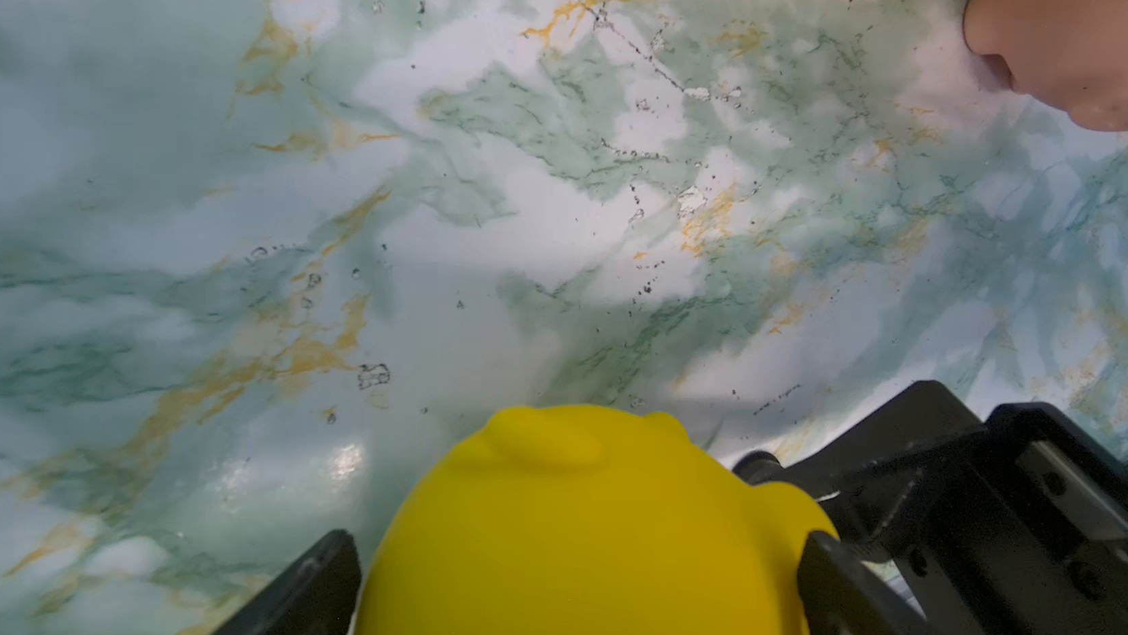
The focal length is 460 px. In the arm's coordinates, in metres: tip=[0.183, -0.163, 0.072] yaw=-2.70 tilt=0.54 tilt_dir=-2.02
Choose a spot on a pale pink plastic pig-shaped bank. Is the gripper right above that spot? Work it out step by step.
Pale pink plastic pig-shaped bank: pixel (1087, 13)
Where the gripper would land: (487, 434)
Error right in the picture ≈ 0.225 m
Error up in the picture ≈ 0.140 m
Picture right, in the arm's axes = (cos(yaw), sin(yaw)) = (cos(-2.70), sin(-2.70)) = (-0.904, -0.427)
Picture up, in the arm's axes = (-sin(yaw), cos(yaw)) = (0.427, -0.904)
Move = error right × picture right + error up × picture up = 0.225 × (-0.904, -0.427) + 0.140 × (0.427, -0.904) = (-0.144, -0.223) m
New position = tip + move = (0.183, -0.163) + (-0.144, -0.223) = (0.039, -0.386) m
Distance to move = √((-0.144)² + (-0.223)²) = 0.265 m
Lined up (within 0.02 m)? 0.265 ≥ 0.02, so no
